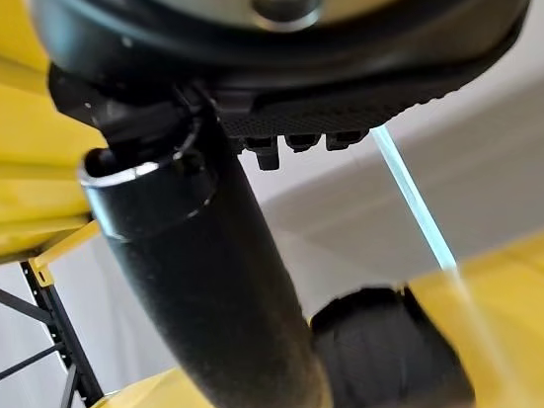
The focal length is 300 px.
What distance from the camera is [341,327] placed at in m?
0.310

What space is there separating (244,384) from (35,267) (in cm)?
81.9

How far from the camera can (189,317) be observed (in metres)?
0.066

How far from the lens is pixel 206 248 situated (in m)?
0.062

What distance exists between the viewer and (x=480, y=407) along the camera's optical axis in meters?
0.201

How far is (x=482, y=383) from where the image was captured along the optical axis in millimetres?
216

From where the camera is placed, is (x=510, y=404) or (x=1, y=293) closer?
(x=510, y=404)

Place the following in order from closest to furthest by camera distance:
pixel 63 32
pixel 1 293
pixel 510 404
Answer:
pixel 63 32 → pixel 510 404 → pixel 1 293

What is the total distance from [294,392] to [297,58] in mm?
85

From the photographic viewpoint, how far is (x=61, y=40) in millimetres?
52

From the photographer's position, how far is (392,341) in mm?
262

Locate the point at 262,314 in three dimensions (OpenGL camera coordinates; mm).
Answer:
(-2, -27, -72)

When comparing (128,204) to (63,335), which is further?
(63,335)

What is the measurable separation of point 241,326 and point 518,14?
8.0cm

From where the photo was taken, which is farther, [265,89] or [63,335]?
[63,335]

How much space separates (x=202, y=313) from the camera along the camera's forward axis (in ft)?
0.218

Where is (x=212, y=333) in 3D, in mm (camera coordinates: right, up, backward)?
(-14, -30, -69)

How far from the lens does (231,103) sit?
6.2 centimetres

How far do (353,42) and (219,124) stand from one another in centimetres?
2.9

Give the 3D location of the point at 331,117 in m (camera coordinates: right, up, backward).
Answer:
(0.014, 0.020, -0.070)

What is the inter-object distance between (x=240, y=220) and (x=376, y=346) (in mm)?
254

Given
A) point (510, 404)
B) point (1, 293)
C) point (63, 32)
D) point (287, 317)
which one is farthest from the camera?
point (1, 293)
